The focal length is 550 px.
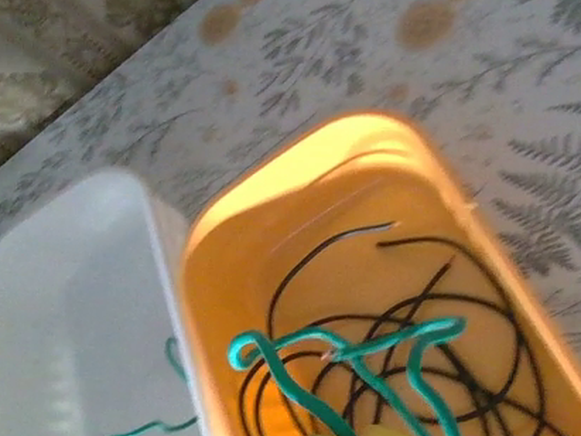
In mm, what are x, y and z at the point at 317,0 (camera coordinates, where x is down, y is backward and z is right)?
(-165, -430, 21)

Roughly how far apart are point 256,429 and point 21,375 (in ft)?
0.67

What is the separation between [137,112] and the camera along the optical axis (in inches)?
19.12

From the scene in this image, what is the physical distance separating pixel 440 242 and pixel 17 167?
1.363 ft

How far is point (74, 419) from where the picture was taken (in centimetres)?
40.2

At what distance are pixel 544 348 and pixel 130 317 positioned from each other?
0.29m

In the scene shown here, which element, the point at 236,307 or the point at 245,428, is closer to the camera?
the point at 245,428

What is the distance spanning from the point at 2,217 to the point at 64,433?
0.23 meters

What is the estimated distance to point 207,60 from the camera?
1.531 feet

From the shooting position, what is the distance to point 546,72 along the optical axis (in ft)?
1.06

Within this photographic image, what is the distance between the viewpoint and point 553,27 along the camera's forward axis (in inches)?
13.06

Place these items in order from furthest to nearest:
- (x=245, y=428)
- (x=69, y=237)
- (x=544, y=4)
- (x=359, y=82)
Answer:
1. (x=69, y=237)
2. (x=359, y=82)
3. (x=544, y=4)
4. (x=245, y=428)

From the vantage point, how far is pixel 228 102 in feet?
1.44

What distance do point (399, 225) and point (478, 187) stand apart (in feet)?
0.17

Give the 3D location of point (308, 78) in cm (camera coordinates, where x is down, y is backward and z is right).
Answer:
(-10.1, -40.9, 1.4)

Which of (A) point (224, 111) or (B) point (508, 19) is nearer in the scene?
(B) point (508, 19)

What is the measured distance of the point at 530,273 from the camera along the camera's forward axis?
0.29 m

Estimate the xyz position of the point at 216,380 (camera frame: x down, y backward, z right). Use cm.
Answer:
(8.5, -29.0, -3.8)

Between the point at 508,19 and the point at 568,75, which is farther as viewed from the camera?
the point at 508,19

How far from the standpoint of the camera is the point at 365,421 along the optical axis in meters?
0.30

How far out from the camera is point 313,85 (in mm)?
406

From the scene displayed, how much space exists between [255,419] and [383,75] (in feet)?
0.78

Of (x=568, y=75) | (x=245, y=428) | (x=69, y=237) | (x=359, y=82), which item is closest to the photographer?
(x=245, y=428)
